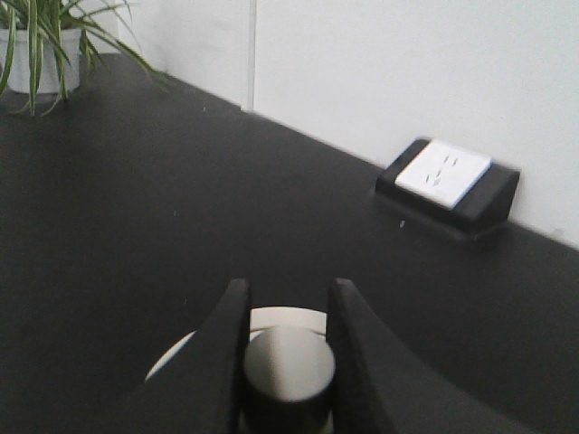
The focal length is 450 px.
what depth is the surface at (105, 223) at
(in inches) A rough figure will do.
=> 20in.
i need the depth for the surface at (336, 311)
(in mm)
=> I'd estimate 104mm.
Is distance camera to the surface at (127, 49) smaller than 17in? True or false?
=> false
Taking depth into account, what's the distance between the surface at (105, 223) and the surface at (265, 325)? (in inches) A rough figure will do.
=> I get 12in.
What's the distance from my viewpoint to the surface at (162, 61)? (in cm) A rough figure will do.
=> 122cm or so.
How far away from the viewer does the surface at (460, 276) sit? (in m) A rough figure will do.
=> It's roughly 0.45m from the lens.
